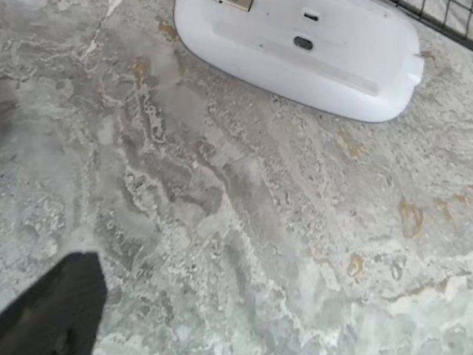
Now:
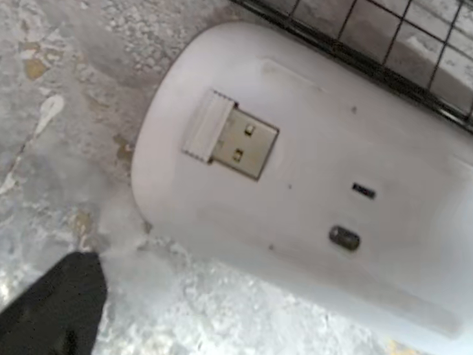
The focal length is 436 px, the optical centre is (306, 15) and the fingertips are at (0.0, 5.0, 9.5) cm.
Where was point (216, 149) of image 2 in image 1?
out of view
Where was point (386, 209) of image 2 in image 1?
[325, 27]
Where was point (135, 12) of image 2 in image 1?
out of view
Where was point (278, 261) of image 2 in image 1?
[265, 54]
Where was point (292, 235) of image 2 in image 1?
[272, 40]
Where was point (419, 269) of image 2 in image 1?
[349, 58]
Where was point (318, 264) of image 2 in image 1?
[289, 55]
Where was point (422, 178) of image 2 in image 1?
[344, 9]
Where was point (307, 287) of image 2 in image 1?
[285, 69]
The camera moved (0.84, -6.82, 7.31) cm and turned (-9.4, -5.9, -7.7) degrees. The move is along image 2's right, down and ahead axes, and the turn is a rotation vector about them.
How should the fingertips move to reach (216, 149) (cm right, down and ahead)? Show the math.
In image 1: out of view, so can't triangulate
Estimated depth: about 10.0 cm
Right of the camera: about -2.1 cm
Down from the camera: about 2.9 cm
Offset = (right, down, depth) - fingertips = (-2.1, 2.9, 10.0) - (0.0, 5.0, 9.5) = (-2.1, -2.1, 0.5) cm
If I closed now, would that point be between the fingertips? maybe
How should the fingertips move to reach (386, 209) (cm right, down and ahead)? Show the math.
In image 1: (325, 27)
Lens distortion: small
Corrected for the turn = (325, 27) rotated by (9.4, 5.9, 7.7) degrees = (374, -39)
Shift in y = -39 - 209 = -248 px
Pixels from centre = -39 - 15 = -54 px
Depth = (focal length * move down - pixels from centre * move ahead) / shift = (436 * (-6.82) - (-54) * 7.31) / (-248) = (-2973.52 - (-394.74)) / (-248) = -2578.78 / (-248) = 10.4 cm
Right of the camera: about 1.9 cm
Down from the camera: about 4.3 cm
Offset = (right, down, depth) - fingertips = (1.9, 4.3, 10.4) - (0.0, 5.0, 9.5) = (1.9, -0.7, 0.9) cm
If I closed now, would that point be between the fingertips? maybe
